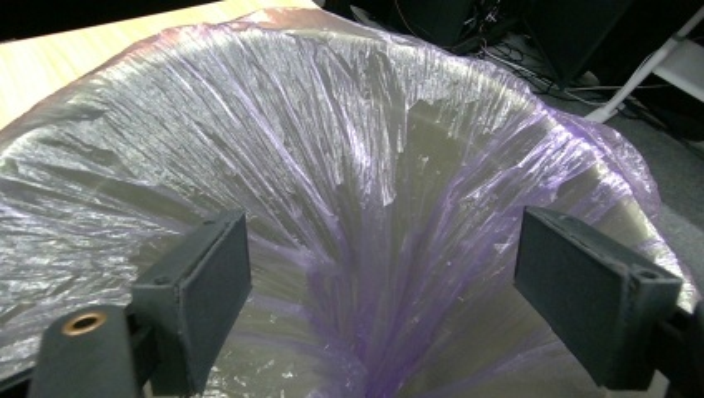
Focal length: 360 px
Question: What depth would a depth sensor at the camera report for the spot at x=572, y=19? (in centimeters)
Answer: 147.6 cm.

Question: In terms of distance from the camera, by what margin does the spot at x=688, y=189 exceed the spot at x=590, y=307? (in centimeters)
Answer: 139.2 cm.

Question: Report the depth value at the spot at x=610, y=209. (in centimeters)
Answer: 13.3 cm.

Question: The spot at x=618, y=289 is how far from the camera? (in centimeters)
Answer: 6.5 cm.

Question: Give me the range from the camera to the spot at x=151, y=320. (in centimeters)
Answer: 5.9 cm.

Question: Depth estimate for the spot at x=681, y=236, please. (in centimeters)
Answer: 131.1 cm.

